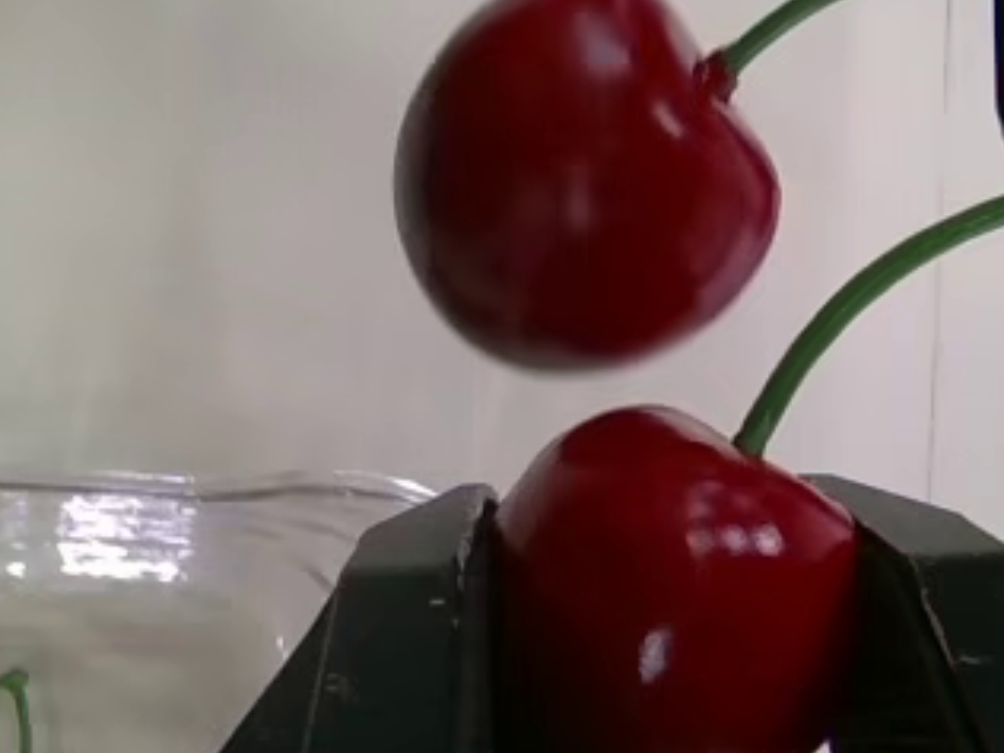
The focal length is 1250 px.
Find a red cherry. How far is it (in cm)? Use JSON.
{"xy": [583, 179], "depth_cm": 9.2}
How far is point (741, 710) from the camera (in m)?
0.077
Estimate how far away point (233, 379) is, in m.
0.244
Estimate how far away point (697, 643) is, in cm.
7.7
